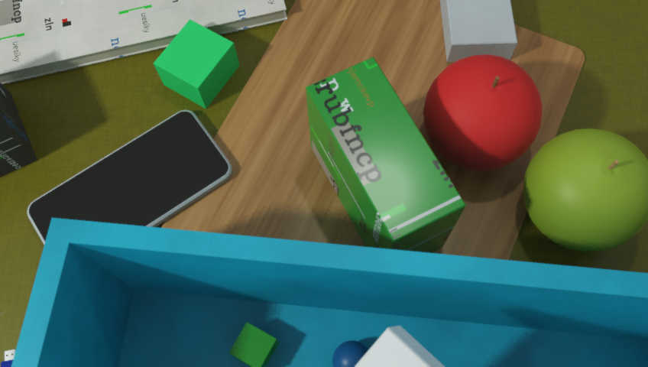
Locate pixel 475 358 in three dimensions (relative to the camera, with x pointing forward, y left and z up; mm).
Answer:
(422, -101, -117)

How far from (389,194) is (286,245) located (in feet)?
0.246

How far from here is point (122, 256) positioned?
352 millimetres

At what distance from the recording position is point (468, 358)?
0.423 metres

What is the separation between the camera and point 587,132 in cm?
41.3

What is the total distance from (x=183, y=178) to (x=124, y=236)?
5.37 inches

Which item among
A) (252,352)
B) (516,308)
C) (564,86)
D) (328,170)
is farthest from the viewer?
(564,86)

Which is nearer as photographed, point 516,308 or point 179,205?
point 516,308

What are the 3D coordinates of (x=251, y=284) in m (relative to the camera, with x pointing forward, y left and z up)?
(0.386, 0.044, -0.061)

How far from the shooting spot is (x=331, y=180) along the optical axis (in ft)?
1.530

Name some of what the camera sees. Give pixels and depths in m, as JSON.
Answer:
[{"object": "block", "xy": [254, 346], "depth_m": 0.408}, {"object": "plug", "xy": [8, 358], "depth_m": 0.429}]

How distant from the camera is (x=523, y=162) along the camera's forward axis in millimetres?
477

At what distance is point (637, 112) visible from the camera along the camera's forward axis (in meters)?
0.493

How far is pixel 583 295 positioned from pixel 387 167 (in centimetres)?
12.8

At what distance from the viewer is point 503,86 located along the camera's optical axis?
0.415 m

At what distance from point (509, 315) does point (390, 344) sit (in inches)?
5.29

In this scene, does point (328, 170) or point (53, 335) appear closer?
point (53, 335)

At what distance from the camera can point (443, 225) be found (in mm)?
388
